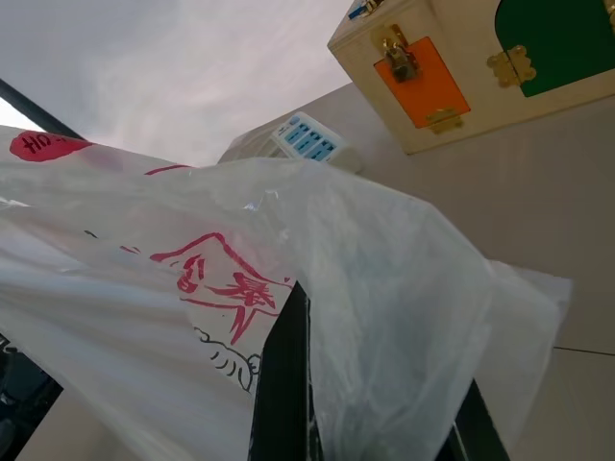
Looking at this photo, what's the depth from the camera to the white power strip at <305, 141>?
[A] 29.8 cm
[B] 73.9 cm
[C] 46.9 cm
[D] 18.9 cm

C

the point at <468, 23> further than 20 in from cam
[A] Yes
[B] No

B

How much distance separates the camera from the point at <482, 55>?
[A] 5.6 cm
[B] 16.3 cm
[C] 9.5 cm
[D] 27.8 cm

D

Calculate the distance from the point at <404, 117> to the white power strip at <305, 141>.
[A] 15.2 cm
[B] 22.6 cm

A

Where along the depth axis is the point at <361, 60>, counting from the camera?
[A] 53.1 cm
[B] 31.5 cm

B

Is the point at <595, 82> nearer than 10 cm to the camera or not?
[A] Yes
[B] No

B

